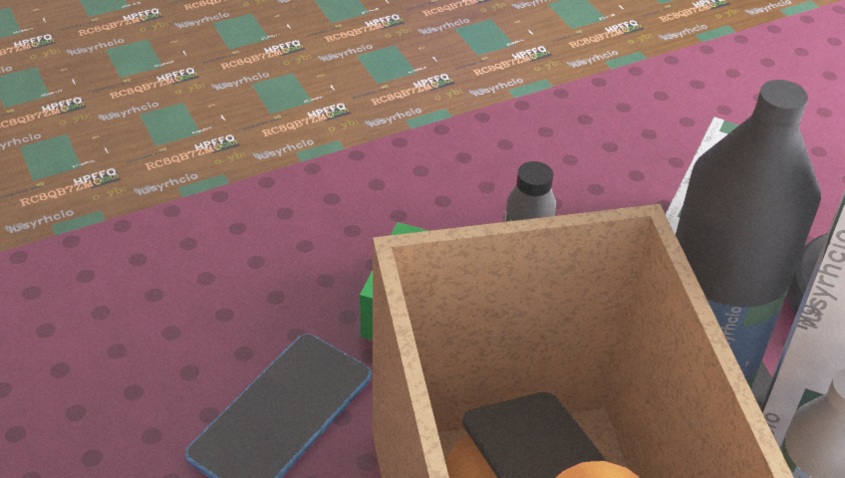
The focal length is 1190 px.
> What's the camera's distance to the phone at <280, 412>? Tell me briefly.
I'd say 943 millimetres.
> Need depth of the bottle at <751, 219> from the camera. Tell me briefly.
Estimated at 783 millimetres.
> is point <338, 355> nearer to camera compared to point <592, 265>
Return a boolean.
false
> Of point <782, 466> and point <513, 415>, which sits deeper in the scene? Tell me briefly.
My answer is point <513, 415>.
